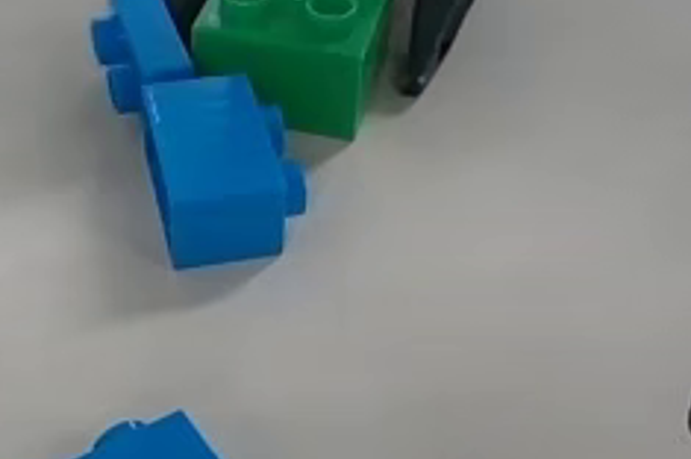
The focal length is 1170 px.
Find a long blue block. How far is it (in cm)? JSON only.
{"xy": [142, 54], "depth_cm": 21.6}
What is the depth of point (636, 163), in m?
0.208
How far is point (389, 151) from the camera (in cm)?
21.4
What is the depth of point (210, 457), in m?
0.149
